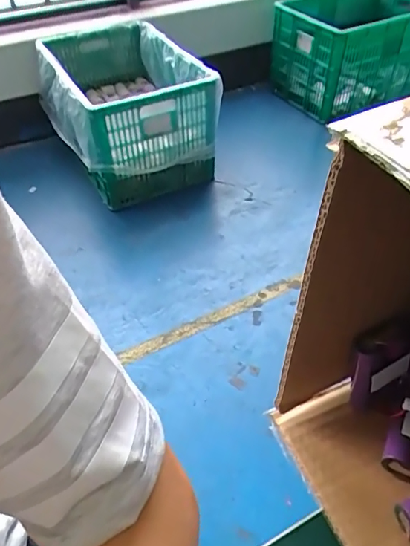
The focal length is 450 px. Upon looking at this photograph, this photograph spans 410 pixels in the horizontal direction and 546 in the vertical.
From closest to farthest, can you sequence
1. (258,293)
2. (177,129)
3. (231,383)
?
1. (231,383)
2. (258,293)
3. (177,129)

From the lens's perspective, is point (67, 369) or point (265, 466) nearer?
point (67, 369)

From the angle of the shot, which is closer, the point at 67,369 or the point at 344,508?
the point at 67,369

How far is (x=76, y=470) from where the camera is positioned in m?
0.185

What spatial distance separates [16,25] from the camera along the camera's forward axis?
5.667 feet

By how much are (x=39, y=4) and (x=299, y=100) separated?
44.66 inches

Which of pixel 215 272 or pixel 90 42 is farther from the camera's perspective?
pixel 90 42

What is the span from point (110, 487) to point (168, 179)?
1500 mm

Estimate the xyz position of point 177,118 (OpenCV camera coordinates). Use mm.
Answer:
(-90, -515, 1502)

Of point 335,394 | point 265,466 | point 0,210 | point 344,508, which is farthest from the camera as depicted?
point 265,466

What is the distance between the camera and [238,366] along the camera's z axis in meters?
1.192

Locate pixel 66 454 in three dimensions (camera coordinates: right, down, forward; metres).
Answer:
(-0.056, 0.074, 0.182)

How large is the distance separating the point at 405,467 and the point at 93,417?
0.632 feet

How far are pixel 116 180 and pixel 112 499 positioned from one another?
1.441 m

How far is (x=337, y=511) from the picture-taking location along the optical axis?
0.879 ft

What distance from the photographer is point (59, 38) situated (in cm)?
175.6

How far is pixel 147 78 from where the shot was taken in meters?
1.898

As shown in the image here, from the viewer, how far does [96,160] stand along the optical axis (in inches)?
58.65

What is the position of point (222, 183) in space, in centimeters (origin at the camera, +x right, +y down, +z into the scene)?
(6.9, -35.3, 176.8)

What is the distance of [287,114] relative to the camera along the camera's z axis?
2.020m

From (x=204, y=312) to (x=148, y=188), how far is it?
0.562m

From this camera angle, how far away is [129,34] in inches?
70.08
